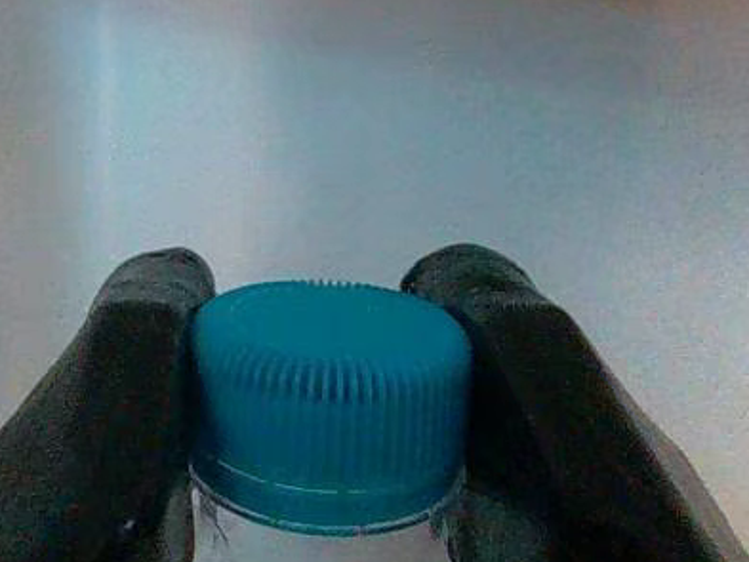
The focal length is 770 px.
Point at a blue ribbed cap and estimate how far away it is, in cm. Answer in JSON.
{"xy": [334, 383], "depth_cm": 6.8}
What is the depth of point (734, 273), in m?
0.148
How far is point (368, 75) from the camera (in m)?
0.151
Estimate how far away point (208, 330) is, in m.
0.076
